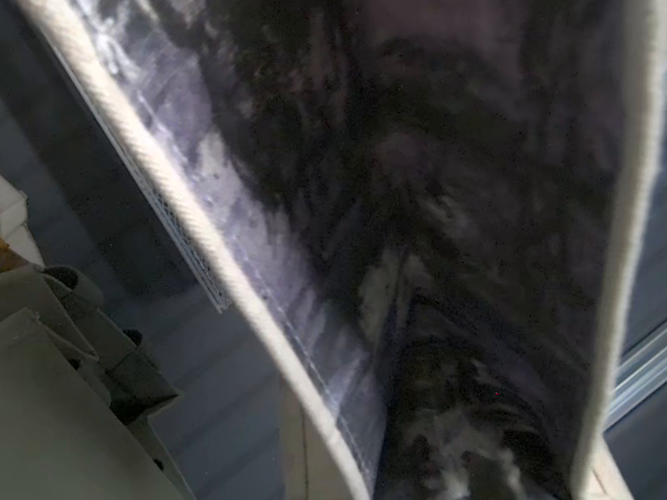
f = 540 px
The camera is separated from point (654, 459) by 708mm.
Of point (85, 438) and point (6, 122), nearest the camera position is point (85, 438).
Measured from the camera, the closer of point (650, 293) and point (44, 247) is point (44, 247).
